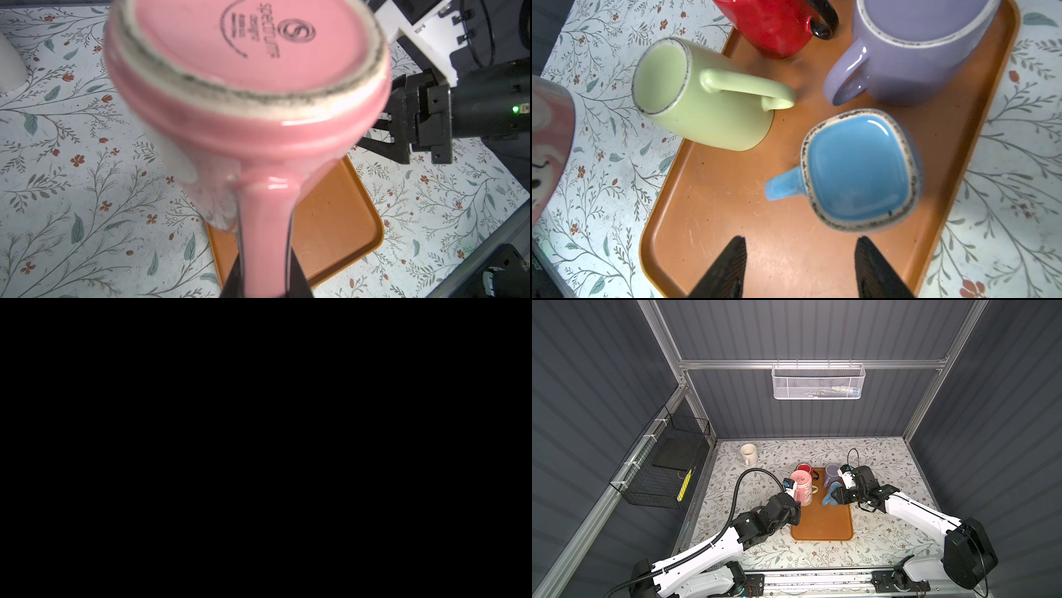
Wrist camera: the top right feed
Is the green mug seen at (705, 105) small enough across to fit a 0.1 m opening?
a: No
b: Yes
b
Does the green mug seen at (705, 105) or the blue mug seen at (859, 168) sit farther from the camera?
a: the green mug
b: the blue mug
a
